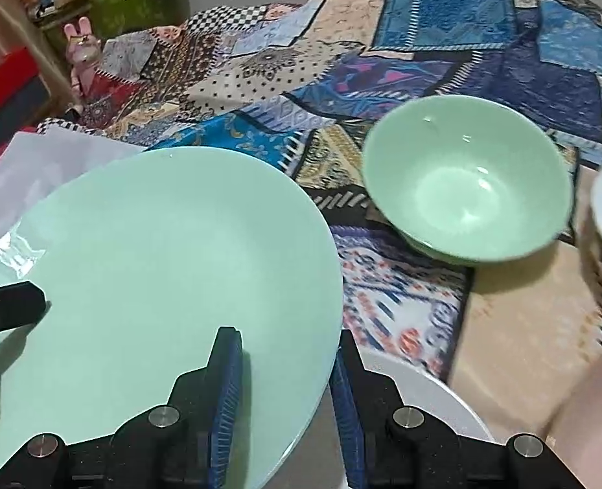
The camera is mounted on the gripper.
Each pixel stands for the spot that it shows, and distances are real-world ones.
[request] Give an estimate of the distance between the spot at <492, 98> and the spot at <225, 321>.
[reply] 39.2 centimetres or so.
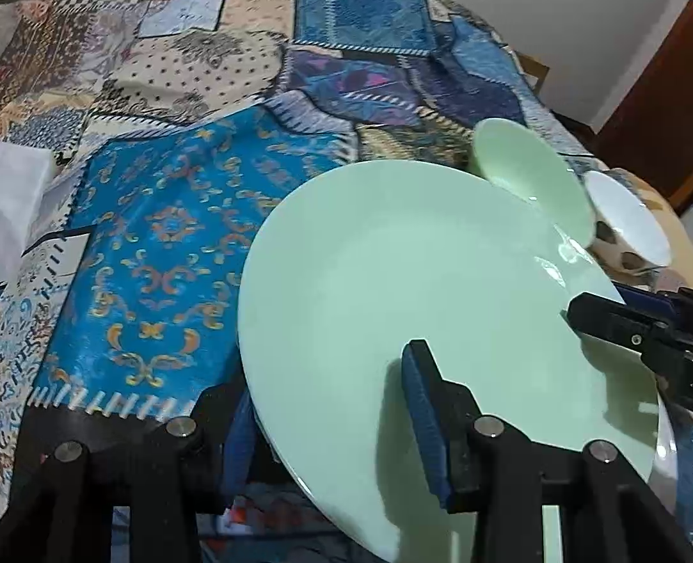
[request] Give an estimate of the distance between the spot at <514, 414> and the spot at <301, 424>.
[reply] 8.5 centimetres or so.
